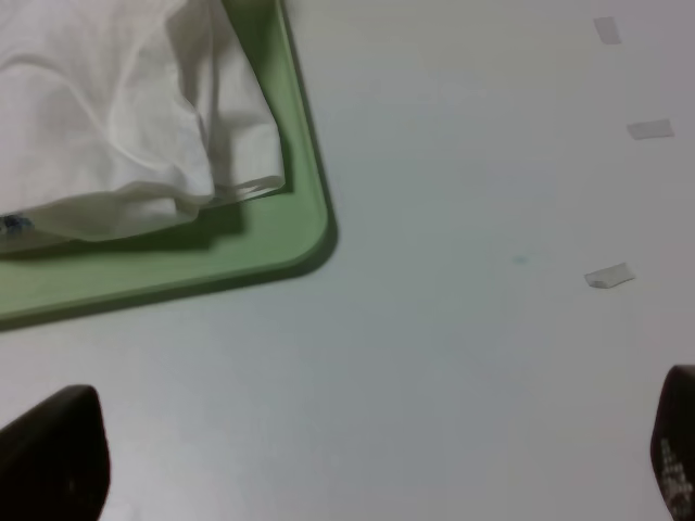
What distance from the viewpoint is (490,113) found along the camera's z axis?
1.543 ft

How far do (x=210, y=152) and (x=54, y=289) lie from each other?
0.417 ft

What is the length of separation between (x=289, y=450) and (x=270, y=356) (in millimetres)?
55

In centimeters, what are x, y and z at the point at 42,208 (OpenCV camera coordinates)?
(-17.8, -2.8, 39.0)

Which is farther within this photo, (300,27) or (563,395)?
(300,27)

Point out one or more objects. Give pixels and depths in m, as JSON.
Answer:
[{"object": "tray", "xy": [293, 175], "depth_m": 0.446}]

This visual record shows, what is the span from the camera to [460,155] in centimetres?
45.1

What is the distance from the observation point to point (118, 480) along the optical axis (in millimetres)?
346

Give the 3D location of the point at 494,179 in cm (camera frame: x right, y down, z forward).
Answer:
(9.8, -5.1, 43.9)

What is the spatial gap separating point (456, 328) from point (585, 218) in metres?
0.116

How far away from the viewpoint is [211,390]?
370 mm

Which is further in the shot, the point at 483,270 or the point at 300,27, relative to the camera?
the point at 300,27

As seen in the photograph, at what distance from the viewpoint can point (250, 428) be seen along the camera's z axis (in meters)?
0.358

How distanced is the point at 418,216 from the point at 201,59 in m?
0.179

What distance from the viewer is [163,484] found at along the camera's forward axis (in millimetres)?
344

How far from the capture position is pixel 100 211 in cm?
39.6

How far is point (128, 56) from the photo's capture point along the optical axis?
1.390ft
